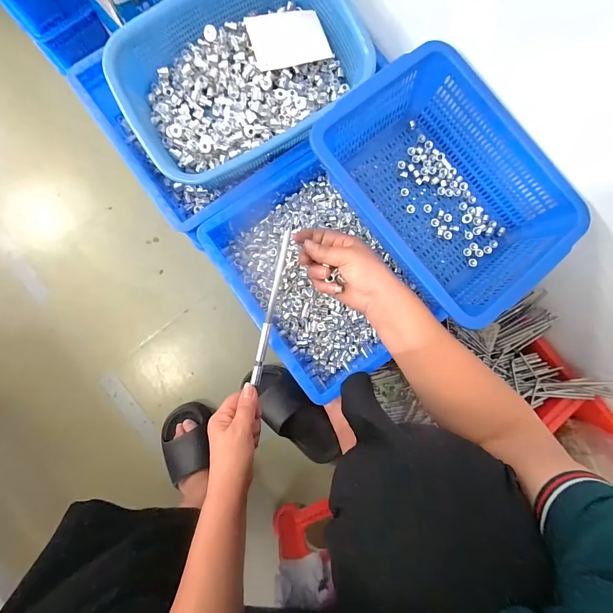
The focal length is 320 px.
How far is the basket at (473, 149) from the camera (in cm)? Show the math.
Endpoints: (364, 83), (536, 285)
Physical size ≈ 35.7 cm
Size in pixels = √((536 - 364)² + (285 - 83)²) = 265 px
Depth = focal length × physical size / size in pixels = 320 × 35.7 / 265 = 43.1 cm
